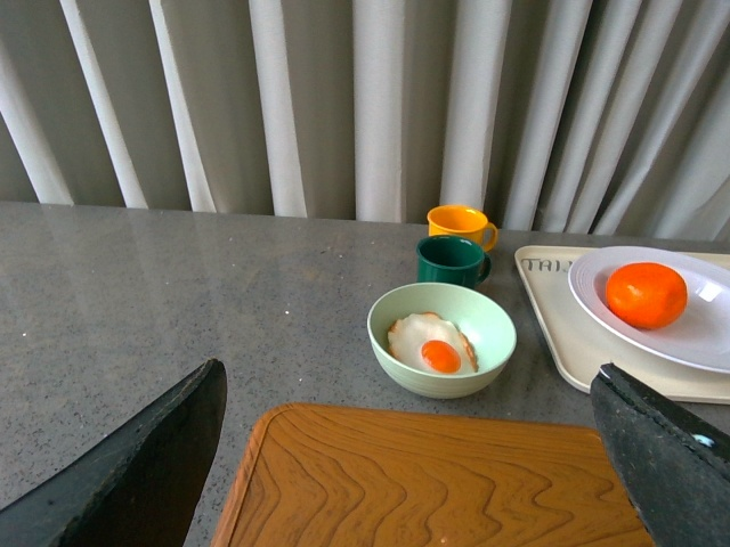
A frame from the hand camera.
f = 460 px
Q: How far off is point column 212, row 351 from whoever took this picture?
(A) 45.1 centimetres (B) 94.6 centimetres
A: (A) 45.1 centimetres
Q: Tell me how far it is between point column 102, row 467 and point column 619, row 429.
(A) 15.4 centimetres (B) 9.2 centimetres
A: (B) 9.2 centimetres
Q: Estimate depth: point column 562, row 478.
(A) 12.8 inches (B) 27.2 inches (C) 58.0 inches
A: (A) 12.8 inches
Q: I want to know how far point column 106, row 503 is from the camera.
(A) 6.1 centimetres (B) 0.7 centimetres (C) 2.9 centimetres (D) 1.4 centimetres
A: (A) 6.1 centimetres
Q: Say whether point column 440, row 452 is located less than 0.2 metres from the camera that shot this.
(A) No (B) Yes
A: (A) No
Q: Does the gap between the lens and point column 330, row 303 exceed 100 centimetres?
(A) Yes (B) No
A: (B) No
